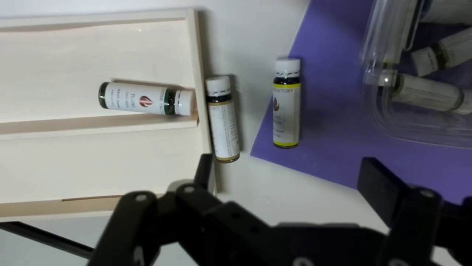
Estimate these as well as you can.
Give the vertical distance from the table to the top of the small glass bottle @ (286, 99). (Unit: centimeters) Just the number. 1.9
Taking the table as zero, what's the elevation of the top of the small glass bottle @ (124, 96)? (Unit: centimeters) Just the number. 3.0
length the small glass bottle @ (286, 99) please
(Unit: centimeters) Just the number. 8.2
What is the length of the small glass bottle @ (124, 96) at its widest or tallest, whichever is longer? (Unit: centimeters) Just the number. 7.8
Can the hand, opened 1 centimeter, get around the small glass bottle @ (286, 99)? no
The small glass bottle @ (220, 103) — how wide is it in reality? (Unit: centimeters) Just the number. 2.2
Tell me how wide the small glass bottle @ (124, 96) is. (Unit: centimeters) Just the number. 2.2
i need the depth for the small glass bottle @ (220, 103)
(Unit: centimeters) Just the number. 23.3
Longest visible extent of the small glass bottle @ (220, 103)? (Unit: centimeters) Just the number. 7.9
